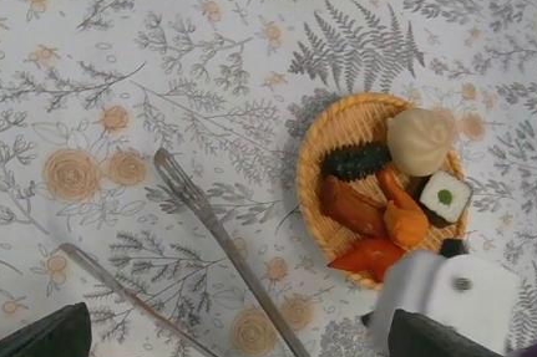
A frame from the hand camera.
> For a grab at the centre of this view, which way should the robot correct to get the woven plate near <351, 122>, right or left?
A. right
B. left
A
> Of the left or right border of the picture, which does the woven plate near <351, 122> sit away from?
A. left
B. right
A
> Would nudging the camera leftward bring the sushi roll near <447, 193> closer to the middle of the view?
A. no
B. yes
A
